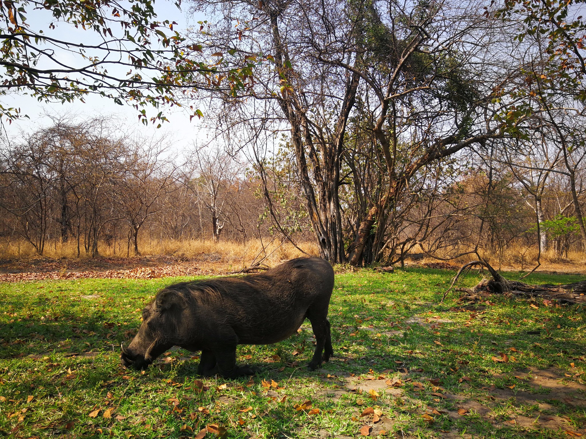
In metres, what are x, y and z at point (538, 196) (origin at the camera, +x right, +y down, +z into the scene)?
(5.93, -0.56, 8.47)

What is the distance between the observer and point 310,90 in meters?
11.9

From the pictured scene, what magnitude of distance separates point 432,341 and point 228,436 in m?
3.76

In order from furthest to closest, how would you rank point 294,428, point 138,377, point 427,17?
point 427,17
point 138,377
point 294,428

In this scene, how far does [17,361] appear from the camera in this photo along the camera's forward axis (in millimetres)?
4309

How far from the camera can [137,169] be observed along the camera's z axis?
66.7ft

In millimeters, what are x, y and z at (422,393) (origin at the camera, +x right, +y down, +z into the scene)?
(1409, 1890, 3811)

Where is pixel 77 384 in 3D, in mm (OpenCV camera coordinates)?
(-2319, 1782, 3785)

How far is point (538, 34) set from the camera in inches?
252

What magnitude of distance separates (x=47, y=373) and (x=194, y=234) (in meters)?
27.4

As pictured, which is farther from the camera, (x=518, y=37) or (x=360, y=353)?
(x=518, y=37)

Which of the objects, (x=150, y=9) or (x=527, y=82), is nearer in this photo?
(x=150, y=9)

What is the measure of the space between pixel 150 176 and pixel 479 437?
22351 millimetres

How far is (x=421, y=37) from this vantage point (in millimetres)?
11523

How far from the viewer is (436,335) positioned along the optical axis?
19.2 feet

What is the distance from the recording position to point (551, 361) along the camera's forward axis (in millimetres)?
4703

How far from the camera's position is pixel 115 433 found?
3.01 metres

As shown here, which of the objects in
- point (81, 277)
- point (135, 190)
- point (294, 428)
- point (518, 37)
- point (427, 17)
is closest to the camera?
point (294, 428)

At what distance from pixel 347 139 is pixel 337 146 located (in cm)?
124

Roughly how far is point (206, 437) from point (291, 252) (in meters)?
12.9

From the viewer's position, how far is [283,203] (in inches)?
632

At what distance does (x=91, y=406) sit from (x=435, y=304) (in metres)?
7.00
